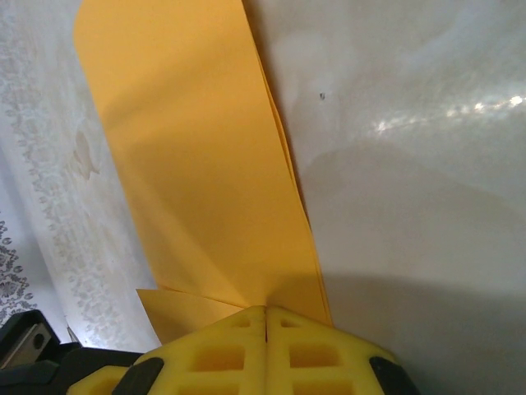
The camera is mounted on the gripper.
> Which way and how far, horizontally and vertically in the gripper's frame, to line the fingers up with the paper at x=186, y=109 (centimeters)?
2.2 to the left, 5.6 up
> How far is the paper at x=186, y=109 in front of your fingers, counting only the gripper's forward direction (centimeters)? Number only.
2.6
